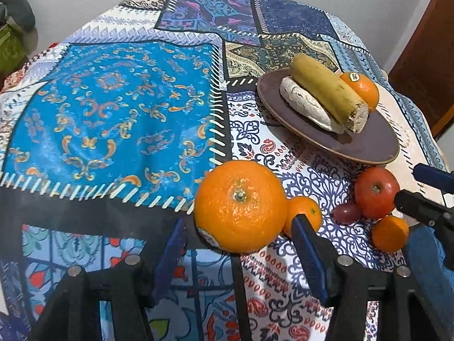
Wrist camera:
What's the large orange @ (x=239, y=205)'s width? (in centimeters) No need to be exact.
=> Just about 6 centimeters.
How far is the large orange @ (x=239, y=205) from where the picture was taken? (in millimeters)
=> 120 millimeters.
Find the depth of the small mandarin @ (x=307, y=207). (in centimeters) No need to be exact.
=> 15 centimeters from the camera.
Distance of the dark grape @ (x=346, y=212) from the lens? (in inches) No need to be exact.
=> Somewhere near 6 inches.
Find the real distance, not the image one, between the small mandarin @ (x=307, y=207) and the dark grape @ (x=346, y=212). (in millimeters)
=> 49 millimeters or so.
